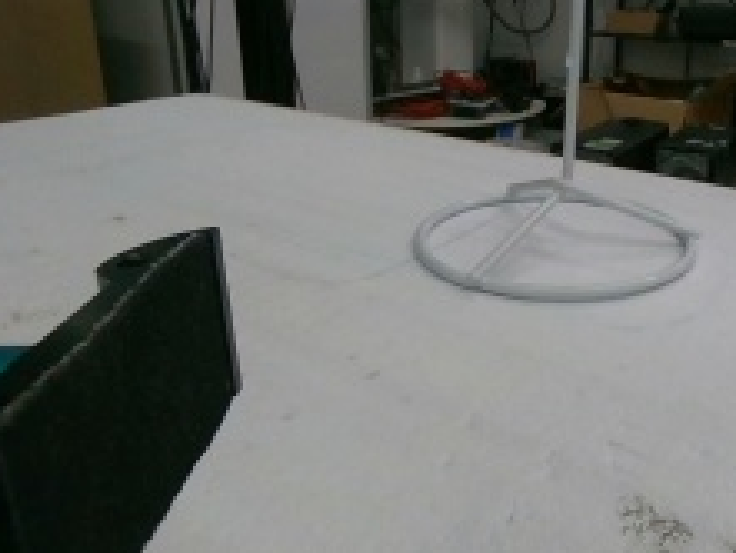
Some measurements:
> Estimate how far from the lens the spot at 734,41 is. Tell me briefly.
273.6 cm, roughly.
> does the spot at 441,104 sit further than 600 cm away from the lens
nope
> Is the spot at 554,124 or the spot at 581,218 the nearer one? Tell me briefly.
The spot at 581,218 is closest.
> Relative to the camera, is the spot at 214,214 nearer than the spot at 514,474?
nope
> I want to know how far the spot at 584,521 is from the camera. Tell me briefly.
Roughly 18.2 cm from the viewpoint.
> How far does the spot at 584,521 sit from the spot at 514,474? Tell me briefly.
roughly 2.5 cm
